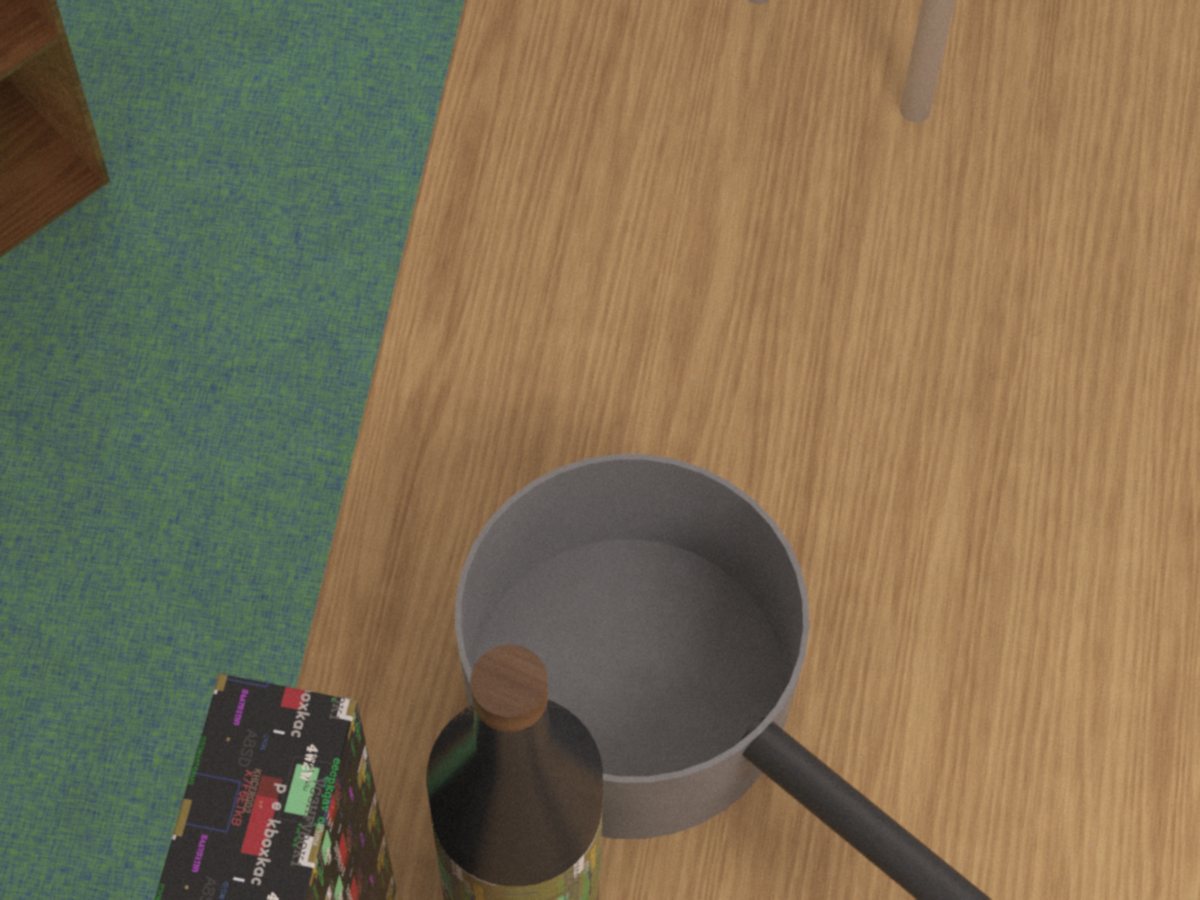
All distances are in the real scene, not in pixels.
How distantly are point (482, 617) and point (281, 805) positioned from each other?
31.3 cm

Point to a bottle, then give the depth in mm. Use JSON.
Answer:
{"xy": [516, 790], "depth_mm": 1072}

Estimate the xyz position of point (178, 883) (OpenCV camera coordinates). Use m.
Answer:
(-0.164, 0.168, 1.013)

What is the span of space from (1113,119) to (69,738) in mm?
1180

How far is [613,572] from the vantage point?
53.44 inches

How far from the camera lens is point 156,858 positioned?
2.233m

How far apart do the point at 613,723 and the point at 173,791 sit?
40.27 inches

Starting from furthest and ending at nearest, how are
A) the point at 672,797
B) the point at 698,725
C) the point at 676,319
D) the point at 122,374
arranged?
the point at 122,374 > the point at 676,319 > the point at 698,725 > the point at 672,797

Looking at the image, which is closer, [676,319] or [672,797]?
[672,797]

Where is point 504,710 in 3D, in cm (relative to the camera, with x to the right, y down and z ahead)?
(-3.7, 10.1, 100.9)

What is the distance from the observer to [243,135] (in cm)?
255.3

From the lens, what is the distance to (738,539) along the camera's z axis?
4.318 ft

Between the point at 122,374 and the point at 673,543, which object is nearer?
the point at 673,543

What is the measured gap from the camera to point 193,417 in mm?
2417

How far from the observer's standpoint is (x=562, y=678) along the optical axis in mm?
1331

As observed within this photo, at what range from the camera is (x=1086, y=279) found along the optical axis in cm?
144.2

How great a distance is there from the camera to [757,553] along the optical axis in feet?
4.290

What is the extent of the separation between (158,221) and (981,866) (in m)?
1.426
